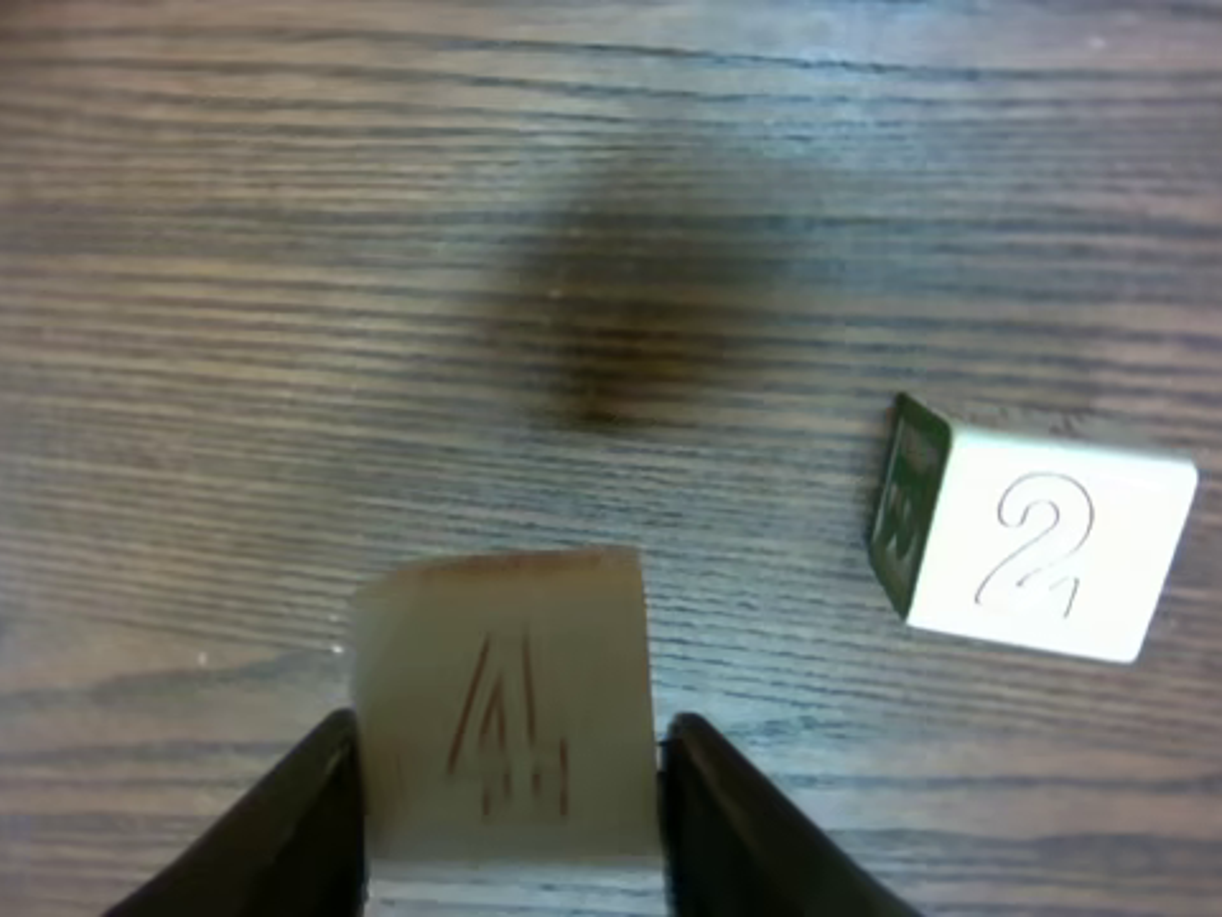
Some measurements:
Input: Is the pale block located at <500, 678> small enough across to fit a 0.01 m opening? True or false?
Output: false
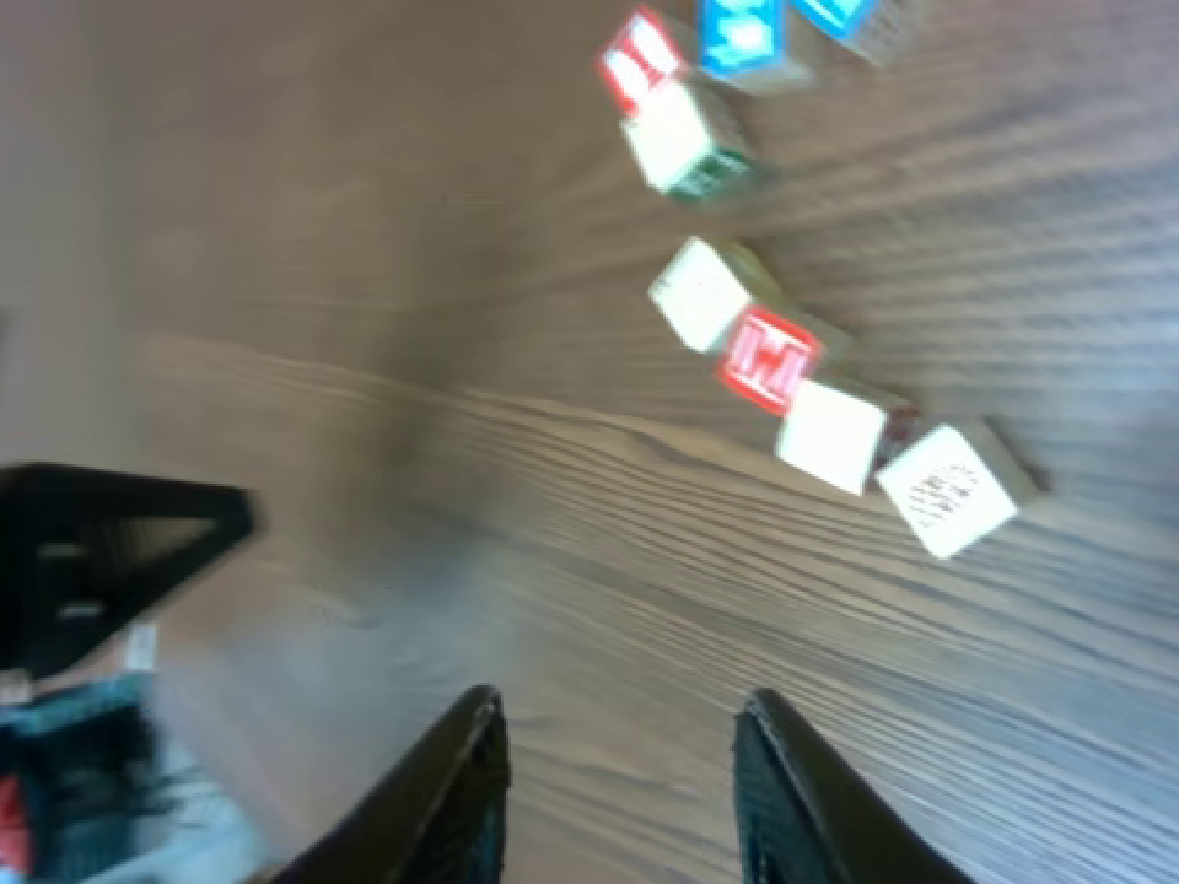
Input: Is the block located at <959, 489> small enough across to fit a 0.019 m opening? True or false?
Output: false
